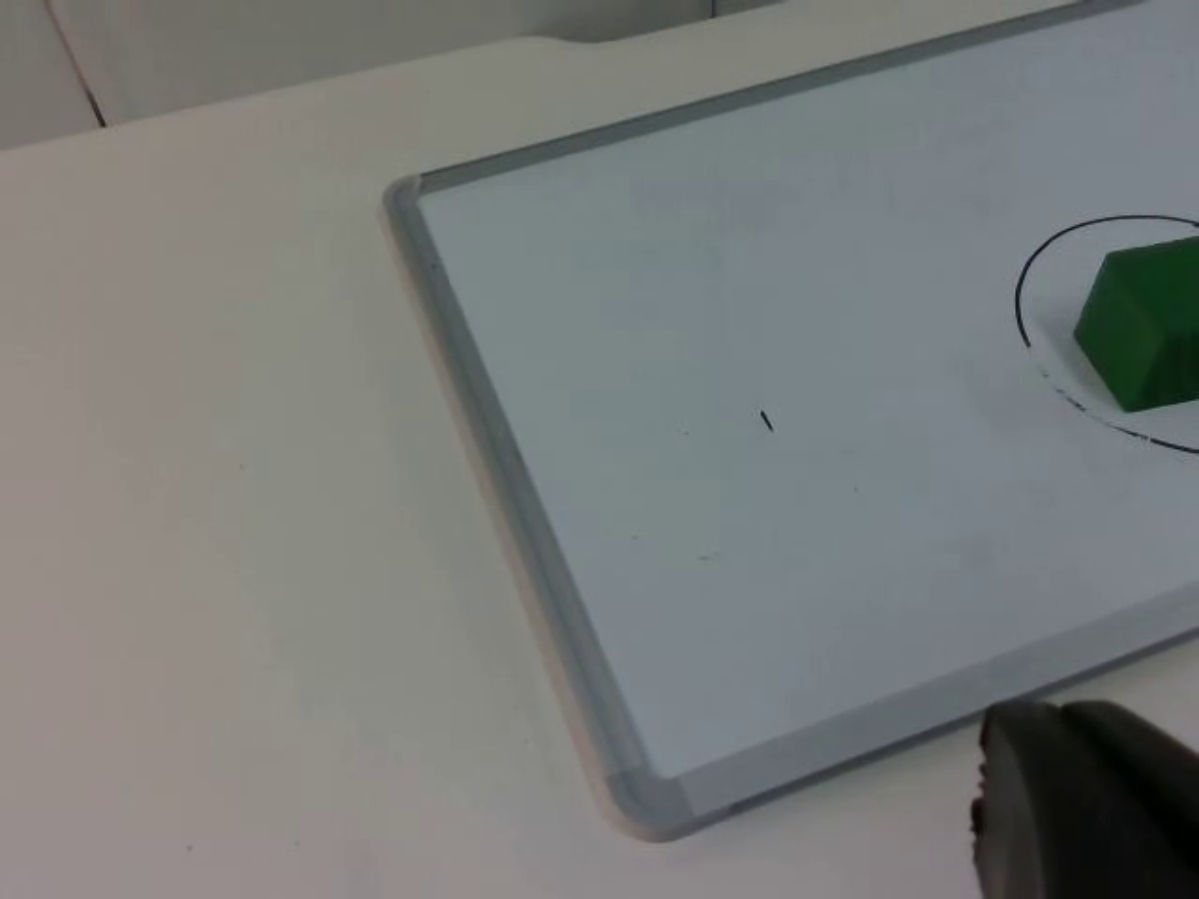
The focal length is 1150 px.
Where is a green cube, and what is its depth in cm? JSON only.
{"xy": [1138, 326], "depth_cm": 48.3}
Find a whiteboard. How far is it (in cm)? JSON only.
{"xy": [834, 501], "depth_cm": 48.2}
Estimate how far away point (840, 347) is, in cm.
54.0
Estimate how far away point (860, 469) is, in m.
0.492
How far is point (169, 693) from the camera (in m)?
0.442
